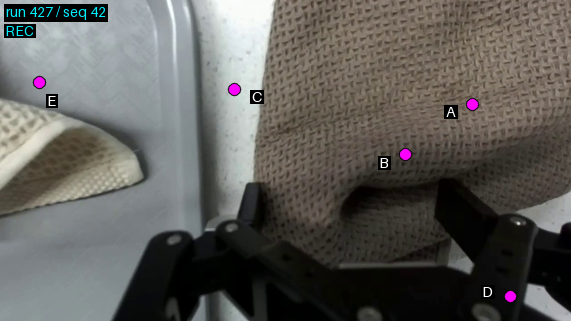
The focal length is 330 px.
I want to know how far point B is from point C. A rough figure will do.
about 4 in
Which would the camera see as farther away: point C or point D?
point C
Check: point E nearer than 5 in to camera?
no
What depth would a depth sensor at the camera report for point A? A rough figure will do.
about 6 in
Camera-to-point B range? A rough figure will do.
about 6 in
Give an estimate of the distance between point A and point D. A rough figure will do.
about 4 in
